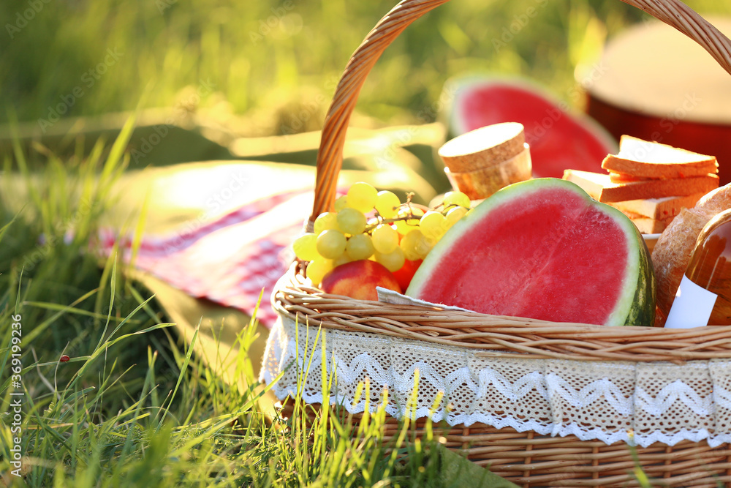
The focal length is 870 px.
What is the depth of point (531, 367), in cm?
68.5
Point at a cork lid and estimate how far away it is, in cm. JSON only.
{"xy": [483, 147], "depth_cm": 83.5}
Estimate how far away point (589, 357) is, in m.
0.666
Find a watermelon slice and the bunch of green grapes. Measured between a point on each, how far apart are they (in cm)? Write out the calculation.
Watermelon slice: at (542, 259), depth ≈ 75.0 cm
Bunch of green grapes: at (376, 230), depth ≈ 77.3 cm
Difference across the image ≈ 14.6 cm
Depth difference = 77.3 - 75.0 = 2.3 cm
Total distance = sqrt(difference across the image^2 + depth difference^2) = sqrt(14.6^2 + 2.3^2) = 14.8 cm
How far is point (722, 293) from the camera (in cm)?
68.5
